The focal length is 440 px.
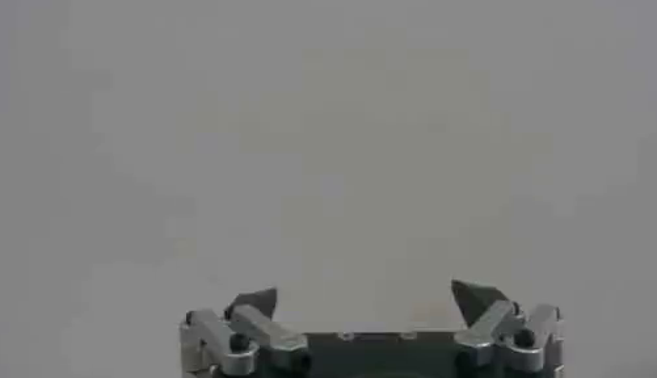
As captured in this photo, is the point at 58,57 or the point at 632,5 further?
the point at 58,57

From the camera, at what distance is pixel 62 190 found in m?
0.627

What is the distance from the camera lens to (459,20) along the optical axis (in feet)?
1.875

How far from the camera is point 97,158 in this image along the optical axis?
2.037 ft

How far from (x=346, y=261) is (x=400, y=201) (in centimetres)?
10.6

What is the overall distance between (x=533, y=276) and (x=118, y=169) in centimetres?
58.2

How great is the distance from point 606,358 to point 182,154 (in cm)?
63.1

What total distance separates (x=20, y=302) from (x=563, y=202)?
2.430 feet

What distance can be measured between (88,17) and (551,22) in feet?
2.124

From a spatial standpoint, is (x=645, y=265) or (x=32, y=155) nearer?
(x=645, y=265)

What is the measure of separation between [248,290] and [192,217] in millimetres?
126

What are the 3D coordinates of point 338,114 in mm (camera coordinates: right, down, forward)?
(15, -98, 580)

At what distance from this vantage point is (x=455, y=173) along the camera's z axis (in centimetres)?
56.6

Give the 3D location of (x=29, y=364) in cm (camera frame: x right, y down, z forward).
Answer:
(-39.1, 22.9, 57.9)

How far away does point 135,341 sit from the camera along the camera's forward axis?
578mm

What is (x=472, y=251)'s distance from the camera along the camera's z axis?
564mm

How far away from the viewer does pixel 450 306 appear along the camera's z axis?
1.846 feet

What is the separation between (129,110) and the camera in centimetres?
62.0

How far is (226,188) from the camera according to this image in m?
0.592

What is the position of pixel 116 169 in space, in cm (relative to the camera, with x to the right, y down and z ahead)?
(-29.5, -2.6, 61.7)
